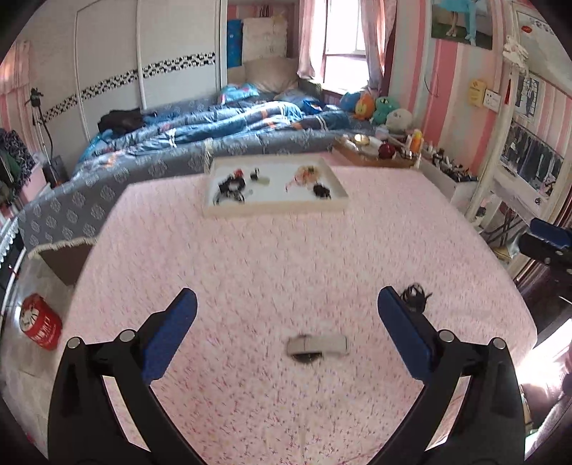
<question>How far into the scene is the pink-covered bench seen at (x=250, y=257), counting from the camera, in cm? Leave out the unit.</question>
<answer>39.4</answer>
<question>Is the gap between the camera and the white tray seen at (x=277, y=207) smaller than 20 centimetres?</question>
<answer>No</answer>
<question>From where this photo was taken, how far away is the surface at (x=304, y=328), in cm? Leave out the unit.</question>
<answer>30.1</answer>
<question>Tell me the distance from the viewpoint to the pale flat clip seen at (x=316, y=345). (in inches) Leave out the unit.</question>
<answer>10.0</answer>
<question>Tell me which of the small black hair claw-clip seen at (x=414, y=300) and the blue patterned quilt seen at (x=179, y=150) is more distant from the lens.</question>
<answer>blue patterned quilt</answer>
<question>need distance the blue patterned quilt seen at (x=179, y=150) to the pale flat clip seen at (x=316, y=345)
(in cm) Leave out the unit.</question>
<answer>90.4</answer>
